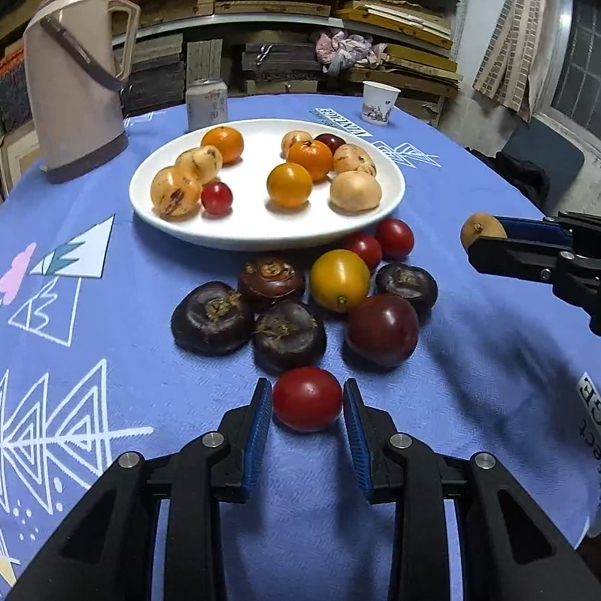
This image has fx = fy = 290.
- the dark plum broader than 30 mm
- yes
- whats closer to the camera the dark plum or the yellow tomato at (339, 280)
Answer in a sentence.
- That's the dark plum.
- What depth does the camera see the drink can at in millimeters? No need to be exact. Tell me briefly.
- Estimated at 321 mm.
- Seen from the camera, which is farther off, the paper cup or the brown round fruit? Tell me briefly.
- The paper cup.
